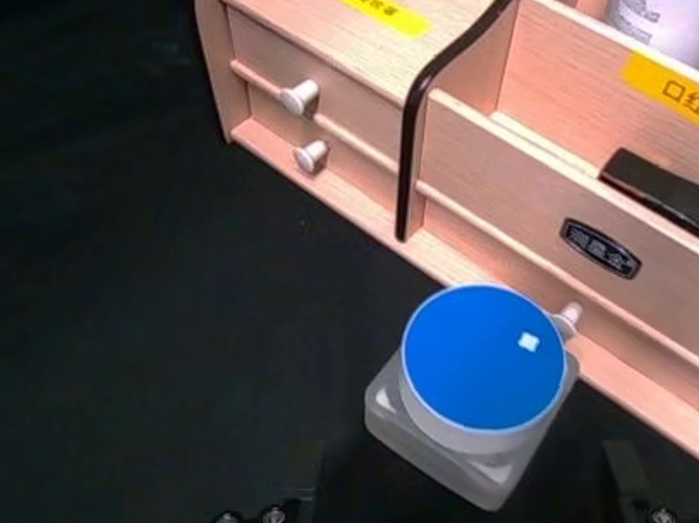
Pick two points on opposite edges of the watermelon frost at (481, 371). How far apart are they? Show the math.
Actual size ≈ 7.0 cm
Edge pixels: (422, 470), (526, 297)
Size in the image = √((526 - 422)² + (470 - 297)²) = 202 px
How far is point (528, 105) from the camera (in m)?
0.288
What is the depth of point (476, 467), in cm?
21.8
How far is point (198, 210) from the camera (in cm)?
30.9
